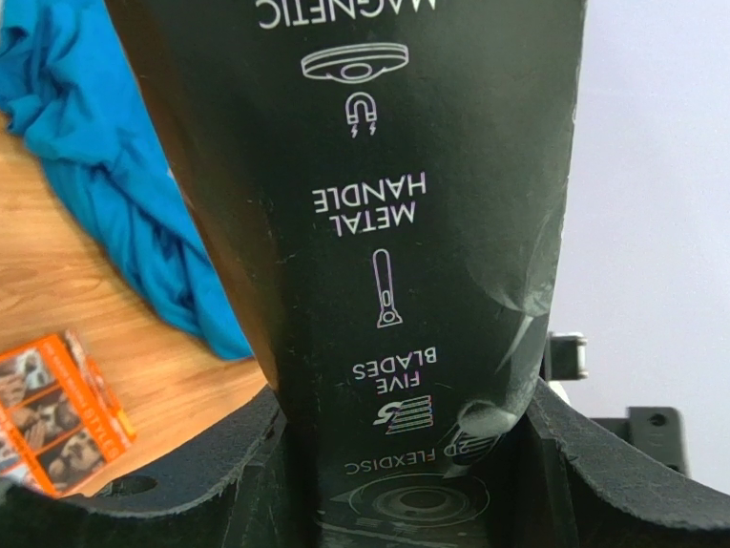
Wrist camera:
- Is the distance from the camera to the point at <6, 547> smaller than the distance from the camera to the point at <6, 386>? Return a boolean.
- True
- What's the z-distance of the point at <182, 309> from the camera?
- ~0.56 metres
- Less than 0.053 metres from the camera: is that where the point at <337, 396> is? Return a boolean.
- False
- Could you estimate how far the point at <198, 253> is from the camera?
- ~0.56 metres
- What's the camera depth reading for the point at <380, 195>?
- ~0.07 metres
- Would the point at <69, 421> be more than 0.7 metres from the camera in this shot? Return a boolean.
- False
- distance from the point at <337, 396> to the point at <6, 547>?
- ~0.05 metres
